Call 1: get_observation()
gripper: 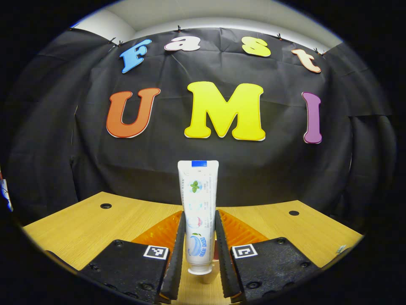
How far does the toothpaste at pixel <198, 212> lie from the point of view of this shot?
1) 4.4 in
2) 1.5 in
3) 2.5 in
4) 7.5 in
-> 1
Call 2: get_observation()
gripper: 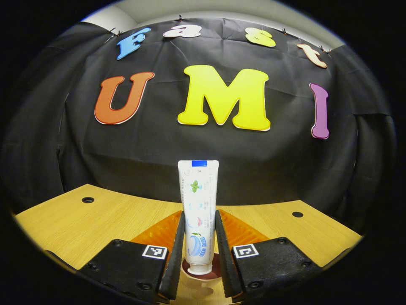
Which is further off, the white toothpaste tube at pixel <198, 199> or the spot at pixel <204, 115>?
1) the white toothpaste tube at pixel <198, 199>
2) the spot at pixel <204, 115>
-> 2
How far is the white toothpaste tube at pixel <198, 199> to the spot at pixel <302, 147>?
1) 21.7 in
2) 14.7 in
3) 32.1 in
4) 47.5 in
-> 1
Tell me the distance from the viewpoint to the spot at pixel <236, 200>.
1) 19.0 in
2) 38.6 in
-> 1
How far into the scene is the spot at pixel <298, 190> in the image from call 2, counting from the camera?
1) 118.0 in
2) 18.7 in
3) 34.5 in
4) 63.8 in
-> 2
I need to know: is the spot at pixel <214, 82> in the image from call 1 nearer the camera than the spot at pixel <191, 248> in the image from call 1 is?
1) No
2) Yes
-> 1
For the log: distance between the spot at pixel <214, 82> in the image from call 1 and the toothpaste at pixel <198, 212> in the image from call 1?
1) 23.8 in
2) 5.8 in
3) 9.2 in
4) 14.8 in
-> 1
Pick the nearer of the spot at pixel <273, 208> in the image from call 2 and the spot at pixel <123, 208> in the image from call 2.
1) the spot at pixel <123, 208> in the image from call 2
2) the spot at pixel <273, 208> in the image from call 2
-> 1
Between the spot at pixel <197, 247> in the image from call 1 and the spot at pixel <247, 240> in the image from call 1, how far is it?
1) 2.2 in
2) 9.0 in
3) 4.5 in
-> 1
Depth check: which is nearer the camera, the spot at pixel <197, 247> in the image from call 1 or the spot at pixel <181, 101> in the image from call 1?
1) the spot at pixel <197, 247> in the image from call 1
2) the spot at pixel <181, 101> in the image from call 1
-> 1
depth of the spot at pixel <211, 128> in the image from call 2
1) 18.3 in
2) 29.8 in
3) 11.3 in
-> 1
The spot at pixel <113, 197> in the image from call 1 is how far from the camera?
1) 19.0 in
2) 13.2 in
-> 1
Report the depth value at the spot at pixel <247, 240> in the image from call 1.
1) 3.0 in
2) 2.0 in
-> 1
